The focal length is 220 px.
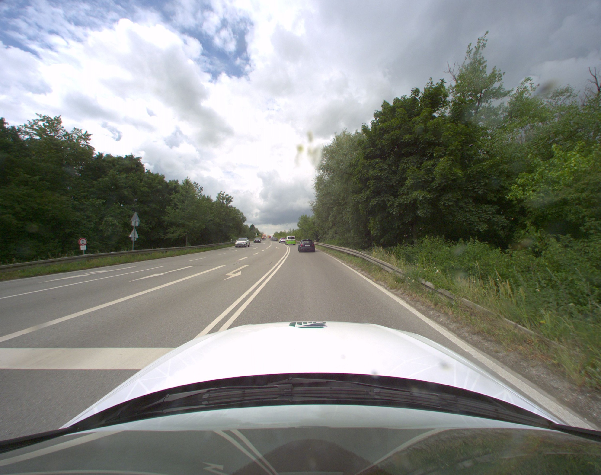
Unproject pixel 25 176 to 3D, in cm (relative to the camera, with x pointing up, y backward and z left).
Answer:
(508, -1934, 2403)

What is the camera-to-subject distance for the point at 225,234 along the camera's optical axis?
162ft

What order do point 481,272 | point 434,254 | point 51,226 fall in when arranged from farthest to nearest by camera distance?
point 51,226 → point 434,254 → point 481,272

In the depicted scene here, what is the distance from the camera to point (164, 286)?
7.52 m

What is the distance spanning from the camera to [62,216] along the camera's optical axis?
69.3 feet

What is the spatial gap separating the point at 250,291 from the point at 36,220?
2629cm

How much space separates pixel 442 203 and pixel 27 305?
14.6m

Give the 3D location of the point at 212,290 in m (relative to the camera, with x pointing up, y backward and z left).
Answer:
(-1.61, -6.74, 2.75)

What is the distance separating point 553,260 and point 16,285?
54.0 feet

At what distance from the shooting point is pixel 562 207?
5354 mm

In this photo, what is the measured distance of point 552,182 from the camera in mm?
8848

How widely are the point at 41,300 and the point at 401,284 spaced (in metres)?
9.72

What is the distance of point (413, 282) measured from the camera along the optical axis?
18.3 ft

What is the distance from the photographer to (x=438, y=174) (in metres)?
10.5

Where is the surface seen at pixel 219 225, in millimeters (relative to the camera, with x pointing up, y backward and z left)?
(2255, -46997, 17712)

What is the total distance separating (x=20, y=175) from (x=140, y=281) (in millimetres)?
24541

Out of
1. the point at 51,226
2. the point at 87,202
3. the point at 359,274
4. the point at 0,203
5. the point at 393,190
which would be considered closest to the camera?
the point at 359,274

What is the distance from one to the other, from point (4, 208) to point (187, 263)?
52.5 feet

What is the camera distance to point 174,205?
3179 centimetres

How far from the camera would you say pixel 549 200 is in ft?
17.9

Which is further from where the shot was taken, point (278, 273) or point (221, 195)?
point (221, 195)

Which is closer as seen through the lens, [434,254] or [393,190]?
[434,254]

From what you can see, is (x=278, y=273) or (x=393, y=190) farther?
(x=393, y=190)
